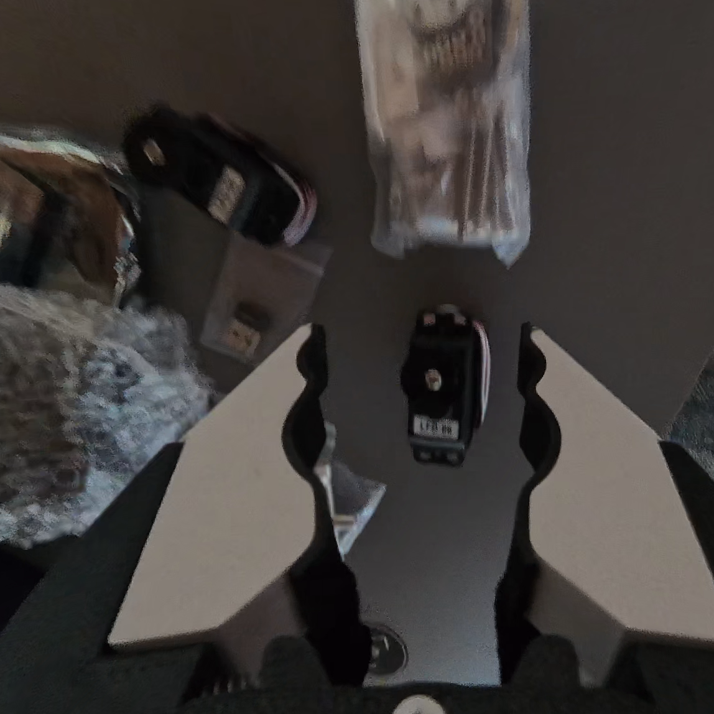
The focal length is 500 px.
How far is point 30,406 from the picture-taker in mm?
203

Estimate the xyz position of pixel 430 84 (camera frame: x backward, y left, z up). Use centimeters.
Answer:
(-14.9, -2.3, 7.8)

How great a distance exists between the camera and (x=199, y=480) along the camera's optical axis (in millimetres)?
87

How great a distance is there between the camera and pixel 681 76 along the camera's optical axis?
0.149 m

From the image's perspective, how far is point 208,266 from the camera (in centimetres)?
22.1

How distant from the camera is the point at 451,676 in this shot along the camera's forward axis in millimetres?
238

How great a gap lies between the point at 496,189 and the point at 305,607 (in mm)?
131

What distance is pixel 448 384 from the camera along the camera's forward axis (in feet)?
0.494

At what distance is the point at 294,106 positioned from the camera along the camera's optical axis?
0.192 meters

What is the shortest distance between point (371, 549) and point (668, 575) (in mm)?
185

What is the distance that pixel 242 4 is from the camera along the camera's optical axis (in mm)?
190

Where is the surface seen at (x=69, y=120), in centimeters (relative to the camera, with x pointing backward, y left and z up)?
(-22.3, 11.0, 9.2)

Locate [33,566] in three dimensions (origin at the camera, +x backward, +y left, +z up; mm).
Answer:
(-310, 180, -121)

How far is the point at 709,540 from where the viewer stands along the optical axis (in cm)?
6.5
